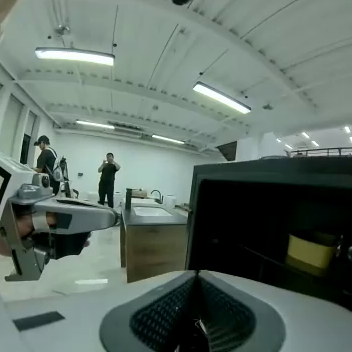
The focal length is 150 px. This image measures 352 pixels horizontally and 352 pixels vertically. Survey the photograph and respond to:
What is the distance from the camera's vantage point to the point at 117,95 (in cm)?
354.1

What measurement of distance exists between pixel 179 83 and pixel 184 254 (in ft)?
9.85

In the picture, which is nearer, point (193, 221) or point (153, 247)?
point (193, 221)

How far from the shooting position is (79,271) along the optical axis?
54.49 inches

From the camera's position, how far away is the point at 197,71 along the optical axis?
241.3 centimetres

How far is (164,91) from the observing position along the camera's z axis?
3212 mm

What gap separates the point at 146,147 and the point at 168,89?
293.5 centimetres

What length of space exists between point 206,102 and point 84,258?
12.176 ft

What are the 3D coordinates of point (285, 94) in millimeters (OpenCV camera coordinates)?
(1904, -1559, 2223)

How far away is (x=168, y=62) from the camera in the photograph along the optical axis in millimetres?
2303

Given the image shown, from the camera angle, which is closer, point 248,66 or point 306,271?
point 306,271

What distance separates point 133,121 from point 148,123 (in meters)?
0.47

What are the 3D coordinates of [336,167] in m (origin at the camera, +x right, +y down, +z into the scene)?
(0.157, -0.015, 0.104)

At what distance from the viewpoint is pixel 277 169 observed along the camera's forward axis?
173 millimetres

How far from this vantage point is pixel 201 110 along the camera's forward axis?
360.0cm

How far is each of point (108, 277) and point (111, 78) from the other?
3.43m

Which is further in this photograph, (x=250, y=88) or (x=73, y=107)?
(x=73, y=107)

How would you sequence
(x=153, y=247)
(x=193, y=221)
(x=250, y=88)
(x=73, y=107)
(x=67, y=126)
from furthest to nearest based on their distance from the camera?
(x=67, y=126) → (x=73, y=107) → (x=250, y=88) → (x=153, y=247) → (x=193, y=221)

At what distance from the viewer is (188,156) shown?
6166 millimetres

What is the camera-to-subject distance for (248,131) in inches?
159.92

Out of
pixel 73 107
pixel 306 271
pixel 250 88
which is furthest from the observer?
pixel 73 107

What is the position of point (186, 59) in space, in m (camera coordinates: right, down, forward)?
(0.109, -1.851, 2.170)

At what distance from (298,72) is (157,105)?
10.436ft
